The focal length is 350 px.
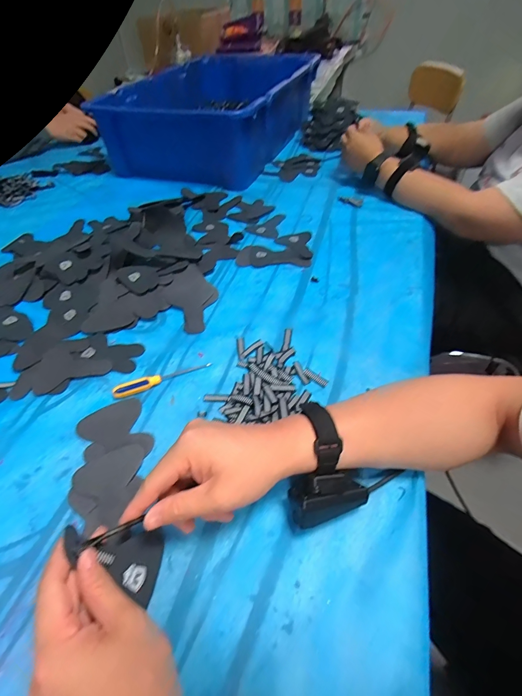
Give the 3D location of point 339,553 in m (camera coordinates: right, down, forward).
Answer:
(0.071, 0.186, 0.314)

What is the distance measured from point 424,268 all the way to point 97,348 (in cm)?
53.6

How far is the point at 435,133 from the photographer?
0.861 m

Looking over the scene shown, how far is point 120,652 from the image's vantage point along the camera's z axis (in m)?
0.224

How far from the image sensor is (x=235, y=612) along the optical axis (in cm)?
29.0

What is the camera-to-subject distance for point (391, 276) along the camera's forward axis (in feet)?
1.905

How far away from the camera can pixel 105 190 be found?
0.859m

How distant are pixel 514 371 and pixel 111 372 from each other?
880mm

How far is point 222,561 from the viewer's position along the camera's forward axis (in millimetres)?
315

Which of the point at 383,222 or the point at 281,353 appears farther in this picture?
the point at 383,222

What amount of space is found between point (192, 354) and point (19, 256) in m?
0.456

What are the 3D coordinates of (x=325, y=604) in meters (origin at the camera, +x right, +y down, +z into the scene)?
(0.054, 0.214, 0.290)

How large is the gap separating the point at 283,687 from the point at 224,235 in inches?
25.72

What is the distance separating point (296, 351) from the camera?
47.6cm

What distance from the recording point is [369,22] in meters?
1.942

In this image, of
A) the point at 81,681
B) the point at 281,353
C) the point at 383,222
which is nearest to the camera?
the point at 81,681

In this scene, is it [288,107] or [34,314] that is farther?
[288,107]

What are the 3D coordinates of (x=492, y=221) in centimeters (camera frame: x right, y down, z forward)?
(41.4, -22.6, 62.2)

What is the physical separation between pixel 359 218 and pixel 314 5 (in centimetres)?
219.6

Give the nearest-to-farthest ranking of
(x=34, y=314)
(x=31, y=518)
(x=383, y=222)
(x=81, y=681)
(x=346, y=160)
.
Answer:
(x=81, y=681) < (x=31, y=518) < (x=34, y=314) < (x=383, y=222) < (x=346, y=160)

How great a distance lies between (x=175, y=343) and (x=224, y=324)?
0.258 ft

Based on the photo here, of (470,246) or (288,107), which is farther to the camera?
(288,107)

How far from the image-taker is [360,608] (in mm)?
286
